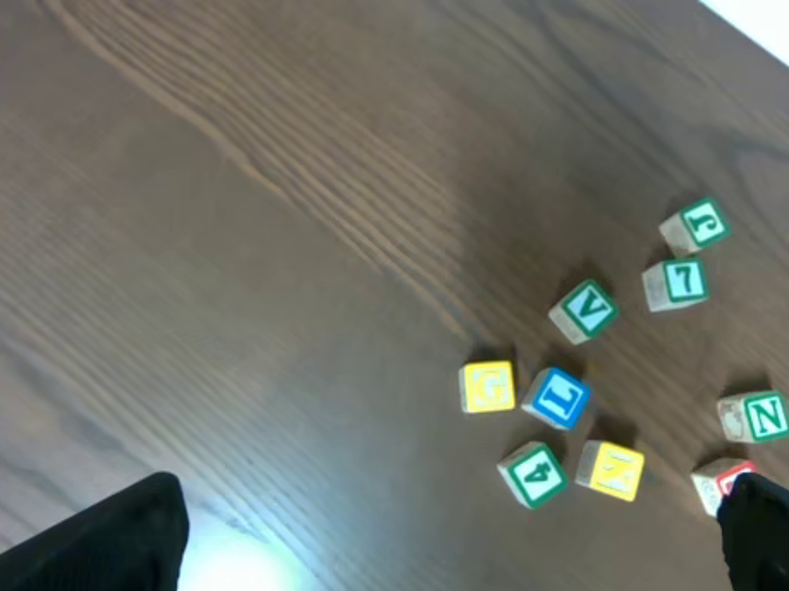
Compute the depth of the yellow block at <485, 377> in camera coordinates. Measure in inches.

13.9

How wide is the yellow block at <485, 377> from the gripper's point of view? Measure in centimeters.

3.3

